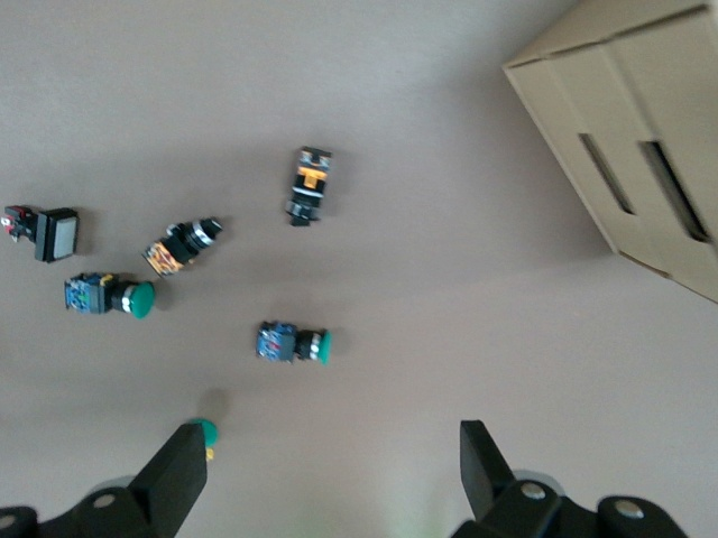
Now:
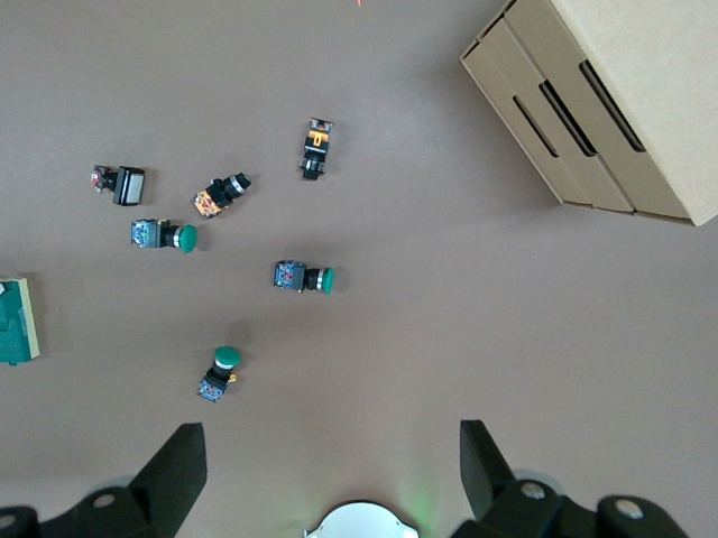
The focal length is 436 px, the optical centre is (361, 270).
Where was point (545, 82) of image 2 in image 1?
[654, 142]
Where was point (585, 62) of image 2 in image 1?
out of view
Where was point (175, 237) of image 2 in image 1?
[124, 299]
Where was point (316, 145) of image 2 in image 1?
[309, 186]
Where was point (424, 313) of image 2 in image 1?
[440, 377]
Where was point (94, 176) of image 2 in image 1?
[6, 222]
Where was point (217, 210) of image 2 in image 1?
[178, 266]
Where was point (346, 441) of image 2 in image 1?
[344, 511]
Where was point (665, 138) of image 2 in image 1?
out of view
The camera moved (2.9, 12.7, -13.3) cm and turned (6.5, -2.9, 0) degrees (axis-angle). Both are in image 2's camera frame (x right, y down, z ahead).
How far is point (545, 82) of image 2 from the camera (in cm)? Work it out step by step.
Same point in image 1: (654, 142)
Lens distortion: small
Without the rotation = (654, 142) rotated by (-6.5, 2.9, 0) degrees = (679, 191)
Disparity in x = 679 - 545 = 134 px
Pixels from centre = 679 - 361 = 318 px
Depth = (focal length × move right - pixels from centre × move ahead) / disparity = (436 × 2.9 - 318 × (-13.3)) / 134 = (1264.4 - (-4229.4)) / 134 = 5493.8 / 134 = 41.0 cm
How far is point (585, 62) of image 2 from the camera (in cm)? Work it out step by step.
Same point in image 1: out of view, so can't triangulate
Depth by eye ≈ 33.3 cm
